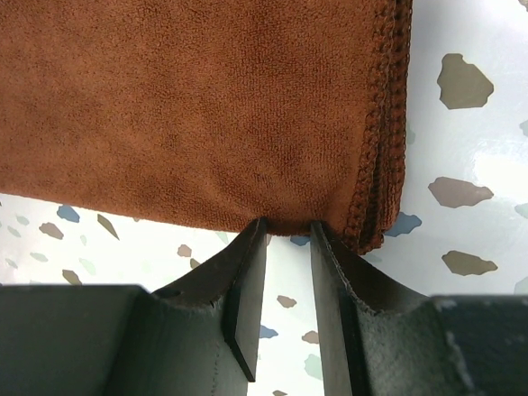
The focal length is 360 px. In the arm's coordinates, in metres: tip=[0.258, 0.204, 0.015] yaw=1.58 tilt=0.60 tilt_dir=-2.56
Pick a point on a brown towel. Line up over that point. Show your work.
Brown towel: at (214, 96)
Where the gripper would land: (287, 227)
Offset right in the image ≈ -0.028 m
Offset up in the image ≈ 0.053 m
Image right, in the arm's axes = (cos(yaw), sin(yaw)) = (cos(1.58), sin(1.58)) = (-0.009, 1.000)
Image up, in the arm's axes = (-sin(yaw), cos(yaw)) = (-1.000, -0.009)
Move = offset right × image right + offset up × image up = -0.028 × (-0.009, 1.000) + 0.053 × (-1.000, -0.009) = (-0.053, -0.028) m
New position = tip + move = (0.258, 0.204) + (-0.053, -0.028) = (0.205, 0.176) m
Length of the move = √((-0.053)² + (-0.028)²) = 0.060 m
Lined up before the move (within 0.02 m)? 0.060 ≥ 0.02, so no
